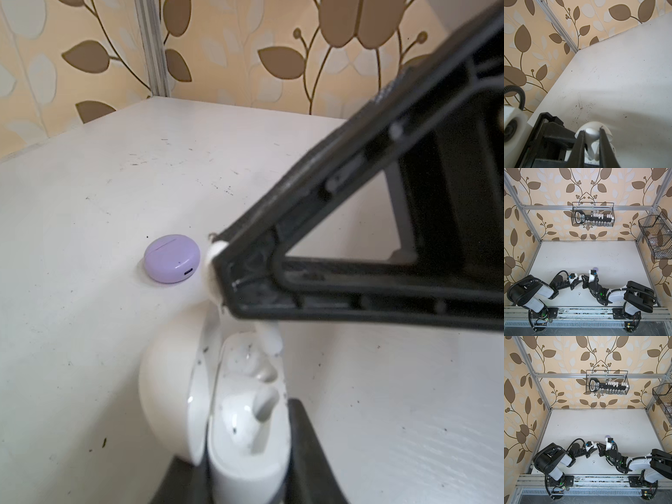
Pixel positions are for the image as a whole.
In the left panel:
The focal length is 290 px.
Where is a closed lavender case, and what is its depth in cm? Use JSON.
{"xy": [172, 259], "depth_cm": 24.9}
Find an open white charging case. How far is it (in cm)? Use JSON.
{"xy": [240, 432], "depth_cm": 7.0}
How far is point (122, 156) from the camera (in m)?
0.45
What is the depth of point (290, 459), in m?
0.07
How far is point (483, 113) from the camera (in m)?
0.06
